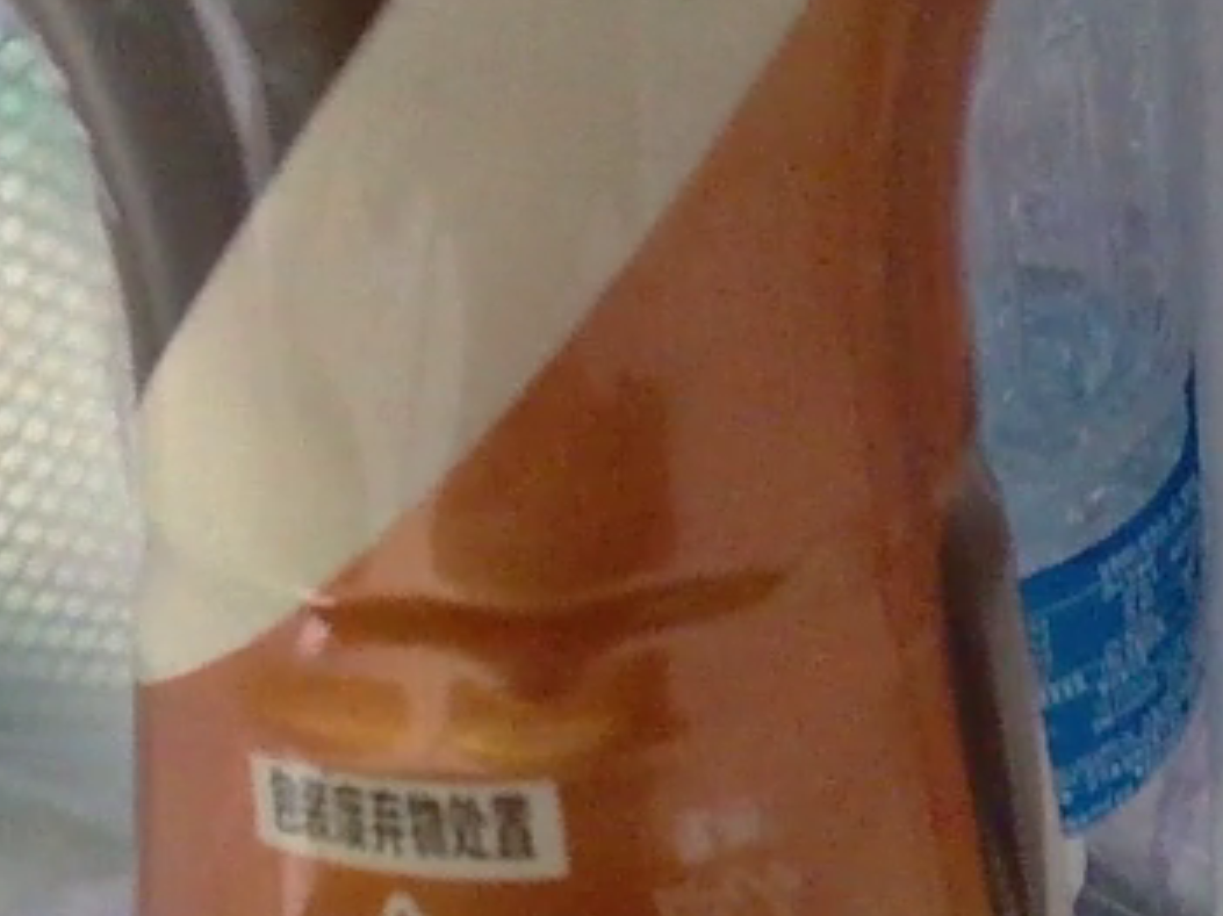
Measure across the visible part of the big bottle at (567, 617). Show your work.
True size: about 4.2 cm
Edge pixels: (140, 631), (1014, 603)
Size in the image = sqrt((1014 - 140)^2 + (631 - 603)^2) = 874 px
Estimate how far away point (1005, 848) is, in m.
0.065
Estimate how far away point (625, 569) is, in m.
0.057
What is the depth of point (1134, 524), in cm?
15.2
